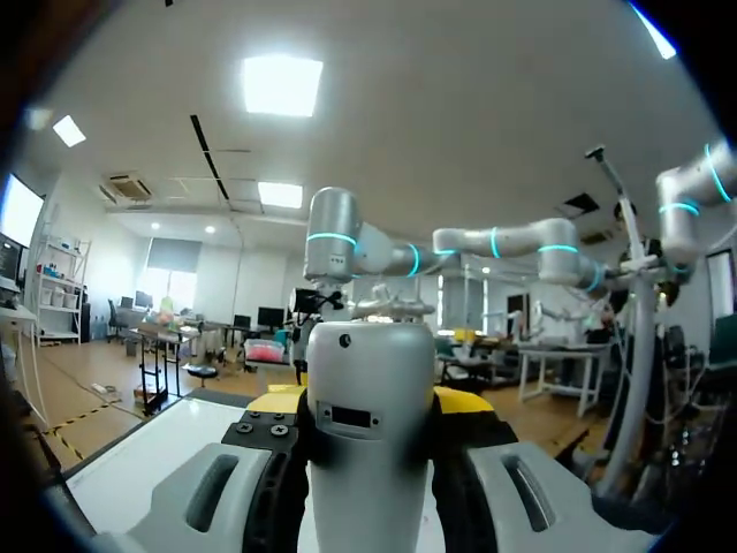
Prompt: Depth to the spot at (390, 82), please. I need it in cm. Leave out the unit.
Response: 132.2

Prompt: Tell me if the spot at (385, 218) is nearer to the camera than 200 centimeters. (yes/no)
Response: No

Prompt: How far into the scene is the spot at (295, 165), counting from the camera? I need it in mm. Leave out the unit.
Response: 2391

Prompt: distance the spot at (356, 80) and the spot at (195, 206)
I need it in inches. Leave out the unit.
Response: 134.4

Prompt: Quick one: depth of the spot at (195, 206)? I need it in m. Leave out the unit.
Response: 3.133

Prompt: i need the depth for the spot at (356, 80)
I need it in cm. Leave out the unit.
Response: 130.6

